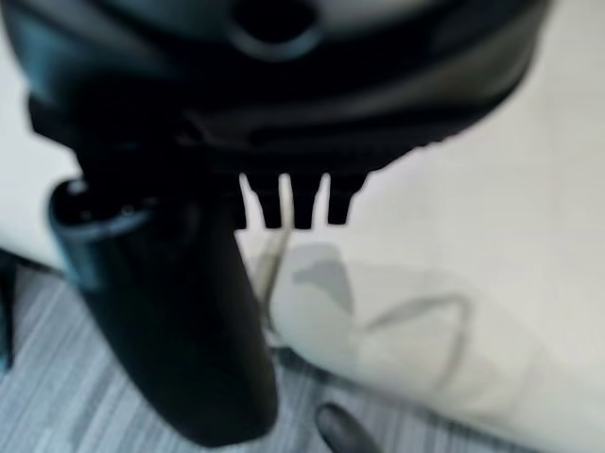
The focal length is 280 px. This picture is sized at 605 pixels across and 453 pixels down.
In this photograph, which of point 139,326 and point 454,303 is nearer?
point 139,326

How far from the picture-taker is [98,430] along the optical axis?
0.60 m

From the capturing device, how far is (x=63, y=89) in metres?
0.05

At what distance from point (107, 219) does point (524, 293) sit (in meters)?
0.24

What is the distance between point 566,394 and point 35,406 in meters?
0.96

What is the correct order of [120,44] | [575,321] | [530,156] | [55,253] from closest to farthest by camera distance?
[120,44] < [575,321] < [530,156] < [55,253]

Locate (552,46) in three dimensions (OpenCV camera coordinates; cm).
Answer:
(24.2, -18.4, 26.8)

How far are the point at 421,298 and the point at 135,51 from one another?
0.21 meters

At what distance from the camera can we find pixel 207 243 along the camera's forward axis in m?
0.07

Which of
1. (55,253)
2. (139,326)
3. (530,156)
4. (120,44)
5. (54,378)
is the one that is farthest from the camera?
(54,378)

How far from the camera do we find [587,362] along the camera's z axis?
17.6 cm

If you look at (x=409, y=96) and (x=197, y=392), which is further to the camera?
(x=197, y=392)

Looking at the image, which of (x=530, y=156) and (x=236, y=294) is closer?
(x=236, y=294)

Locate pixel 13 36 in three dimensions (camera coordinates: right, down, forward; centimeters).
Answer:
(-4.7, -3.3, 4.4)

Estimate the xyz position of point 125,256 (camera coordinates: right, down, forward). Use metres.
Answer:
(-0.038, 0.004, 0.060)

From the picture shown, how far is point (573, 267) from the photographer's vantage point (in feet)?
0.63

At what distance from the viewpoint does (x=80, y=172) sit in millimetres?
61

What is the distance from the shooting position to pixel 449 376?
0.680 feet

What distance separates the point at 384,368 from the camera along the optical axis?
22.6cm

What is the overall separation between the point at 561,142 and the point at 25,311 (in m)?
1.11

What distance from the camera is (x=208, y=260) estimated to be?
0.224 ft

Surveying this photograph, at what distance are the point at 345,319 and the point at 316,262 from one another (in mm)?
50

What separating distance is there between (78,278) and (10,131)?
0.52 meters
